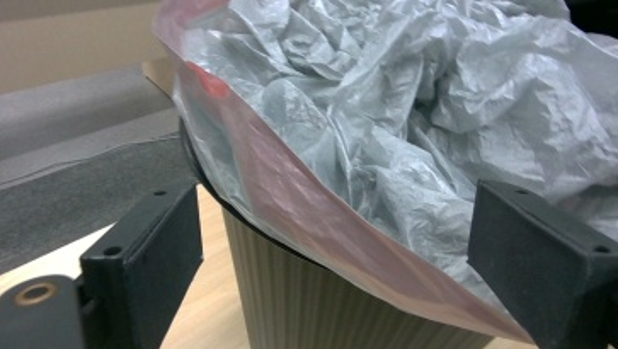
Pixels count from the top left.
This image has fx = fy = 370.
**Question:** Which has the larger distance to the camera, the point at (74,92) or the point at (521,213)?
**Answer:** the point at (74,92)

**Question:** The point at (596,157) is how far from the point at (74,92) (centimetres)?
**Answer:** 228.1 cm

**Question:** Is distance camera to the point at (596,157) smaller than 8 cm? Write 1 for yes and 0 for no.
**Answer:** 0

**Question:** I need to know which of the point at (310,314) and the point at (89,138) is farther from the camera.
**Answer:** the point at (89,138)

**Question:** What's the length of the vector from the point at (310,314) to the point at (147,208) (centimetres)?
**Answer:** 13.0 cm

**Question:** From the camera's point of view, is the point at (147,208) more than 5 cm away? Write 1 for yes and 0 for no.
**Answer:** 1

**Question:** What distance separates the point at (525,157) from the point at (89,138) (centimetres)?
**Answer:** 182.8 cm

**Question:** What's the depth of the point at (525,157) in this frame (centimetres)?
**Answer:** 17.7 cm

